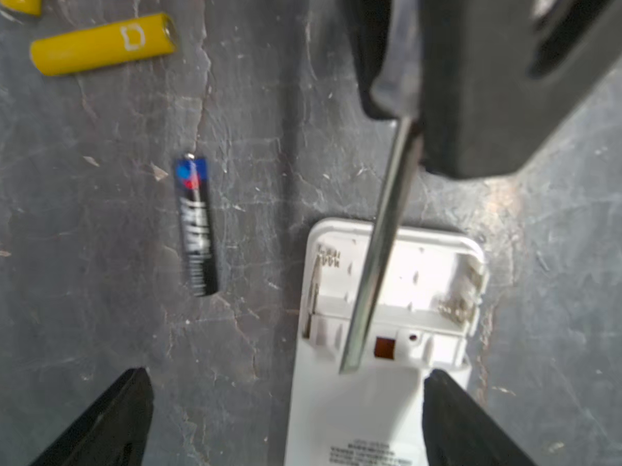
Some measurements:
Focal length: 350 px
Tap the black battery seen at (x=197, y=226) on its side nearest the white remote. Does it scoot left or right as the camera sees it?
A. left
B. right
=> A
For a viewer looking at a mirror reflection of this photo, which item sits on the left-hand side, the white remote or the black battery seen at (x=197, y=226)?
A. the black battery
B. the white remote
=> B
